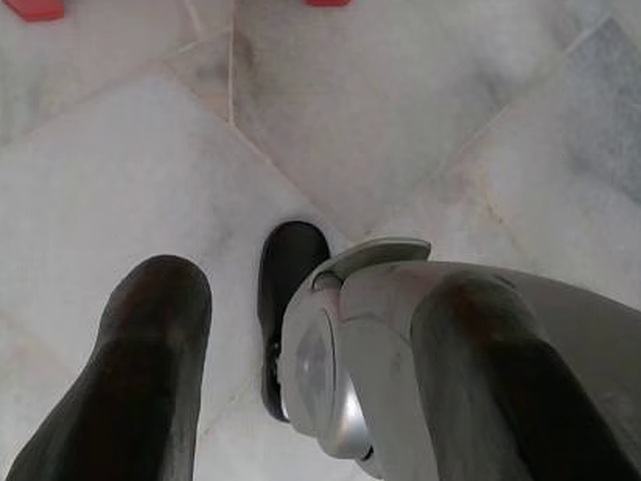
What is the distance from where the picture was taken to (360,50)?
62.8cm

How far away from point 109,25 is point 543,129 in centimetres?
43.6

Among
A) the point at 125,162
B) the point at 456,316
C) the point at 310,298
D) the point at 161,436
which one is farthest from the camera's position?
the point at 125,162

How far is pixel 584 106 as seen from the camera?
65.7 centimetres

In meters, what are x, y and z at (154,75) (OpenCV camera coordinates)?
(-0.160, -0.158, 0.603)

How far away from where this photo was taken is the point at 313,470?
0.627m

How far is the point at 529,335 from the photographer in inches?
3.25

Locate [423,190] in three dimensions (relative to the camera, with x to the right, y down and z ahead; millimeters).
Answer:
(100, -48, 639)

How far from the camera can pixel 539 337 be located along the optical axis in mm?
85

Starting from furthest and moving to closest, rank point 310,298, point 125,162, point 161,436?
point 125,162 → point 310,298 → point 161,436

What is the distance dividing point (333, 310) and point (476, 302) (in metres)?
0.226

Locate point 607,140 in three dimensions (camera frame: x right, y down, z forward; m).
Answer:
(0.285, -0.098, 0.661)

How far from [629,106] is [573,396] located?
0.671 m

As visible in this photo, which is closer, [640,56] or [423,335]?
[423,335]

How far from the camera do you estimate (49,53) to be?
1.937 feet

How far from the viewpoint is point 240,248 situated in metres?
0.617

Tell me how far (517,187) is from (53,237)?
1.513 ft

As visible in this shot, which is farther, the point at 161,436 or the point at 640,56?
the point at 640,56

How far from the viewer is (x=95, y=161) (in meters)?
0.598

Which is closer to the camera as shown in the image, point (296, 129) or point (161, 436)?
point (161, 436)

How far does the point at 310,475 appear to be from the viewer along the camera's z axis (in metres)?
0.627

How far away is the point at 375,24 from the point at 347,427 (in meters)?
0.444

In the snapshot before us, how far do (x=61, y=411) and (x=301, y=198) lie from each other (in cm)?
56.2
